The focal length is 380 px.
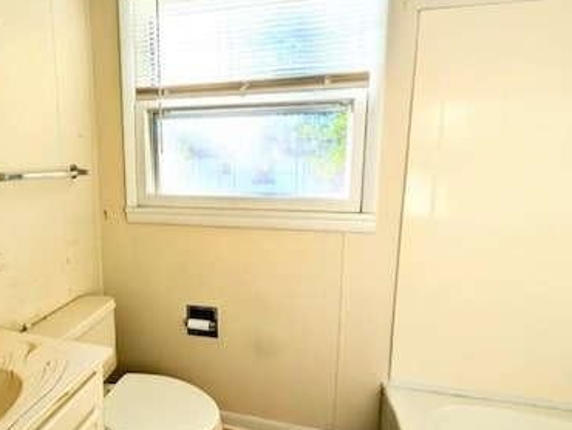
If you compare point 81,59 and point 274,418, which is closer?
point 81,59

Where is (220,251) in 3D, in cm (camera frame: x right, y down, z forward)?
(-32, 17, 172)

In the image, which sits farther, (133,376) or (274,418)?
(274,418)

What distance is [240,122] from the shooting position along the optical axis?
1668 millimetres

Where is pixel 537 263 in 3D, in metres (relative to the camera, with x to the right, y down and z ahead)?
(0.90, 0.18, 1.67)

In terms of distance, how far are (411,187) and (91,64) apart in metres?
1.51

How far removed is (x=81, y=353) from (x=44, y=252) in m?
0.55

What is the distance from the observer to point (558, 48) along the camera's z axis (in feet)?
5.09

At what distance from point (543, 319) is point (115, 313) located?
182 cm

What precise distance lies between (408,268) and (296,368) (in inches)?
26.6

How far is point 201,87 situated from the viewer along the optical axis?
5.36 feet

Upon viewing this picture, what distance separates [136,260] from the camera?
1751mm

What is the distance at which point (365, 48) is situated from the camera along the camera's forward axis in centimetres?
159

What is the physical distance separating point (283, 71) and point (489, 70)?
0.74 metres

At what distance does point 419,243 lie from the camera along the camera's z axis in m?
1.68

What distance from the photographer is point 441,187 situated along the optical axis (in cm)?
165

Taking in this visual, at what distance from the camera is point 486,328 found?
1721 millimetres

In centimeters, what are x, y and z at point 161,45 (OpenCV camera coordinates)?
(-57, -77, 162)

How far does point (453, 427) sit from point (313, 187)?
1069mm

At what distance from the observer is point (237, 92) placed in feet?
5.33
